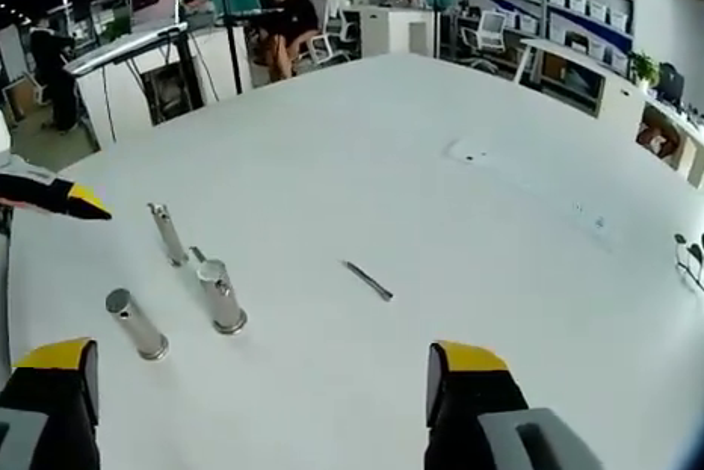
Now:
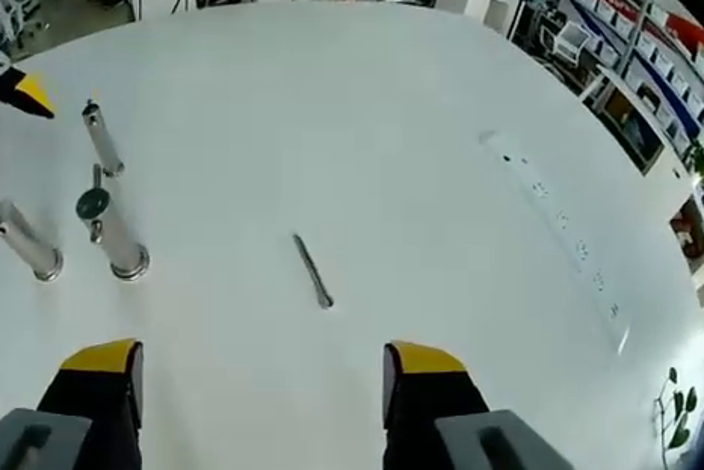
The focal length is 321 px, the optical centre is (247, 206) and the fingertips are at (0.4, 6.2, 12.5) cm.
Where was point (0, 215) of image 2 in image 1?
[119, 301]
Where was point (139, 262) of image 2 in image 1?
[240, 317]
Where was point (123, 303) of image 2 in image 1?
[236, 352]
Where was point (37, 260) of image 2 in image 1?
[148, 341]
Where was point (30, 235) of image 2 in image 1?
[143, 317]
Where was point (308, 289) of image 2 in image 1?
[371, 293]
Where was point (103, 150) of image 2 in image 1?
[171, 242]
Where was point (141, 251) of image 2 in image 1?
[240, 311]
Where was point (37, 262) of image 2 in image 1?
[147, 342]
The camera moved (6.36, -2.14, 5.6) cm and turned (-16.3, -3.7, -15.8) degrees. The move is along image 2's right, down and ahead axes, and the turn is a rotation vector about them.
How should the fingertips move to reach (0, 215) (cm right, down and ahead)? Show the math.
In image 1: (119, 301)
Lens distortion: too large to triangulate
Depth by eye ≈ 14.0 cm
Right of the camera ≈ -13.8 cm
Down from the camera ≈ 0.5 cm
From the fingertips = (right, down, depth) − fingertips = (-13.8, 0.5, 14.0) − (0.4, 6.2, 12.5) = (-14.2, -5.7, 1.5) cm
Would the fingertips close on that exact spot? no
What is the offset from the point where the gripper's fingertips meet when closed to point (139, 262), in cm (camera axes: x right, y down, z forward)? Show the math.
In image 1: (240, 317)
Lens distortion: small
Without the rotation = (240, 317) rotated by (16.3, 3.7, 15.8) degrees = (244, 220)
Disparity in x = 244 − 139 = 105 px
Pixels from centre = 244 − 247 = -3 px
Depth = (focal length × move right − pixels from centre × move ahead) ÷ disparity = (321 × 6.36 − (-3) × 5.6) ÷ 105 = (2041.56 − (-16.8)) ÷ 105 = 2058.36 ÷ 105 = 19.6 cm
Right of the camera ≈ -6.9 cm
Down from the camera ≈ 3.6 cm
From the fingertips = (right, down, depth) − fingertips = (-6.9, 3.6, 19.6) − (0.4, 6.2, 12.5) = (-7.3, -2.6, 7.1) cm
Would the fingertips close on that exact spot? no
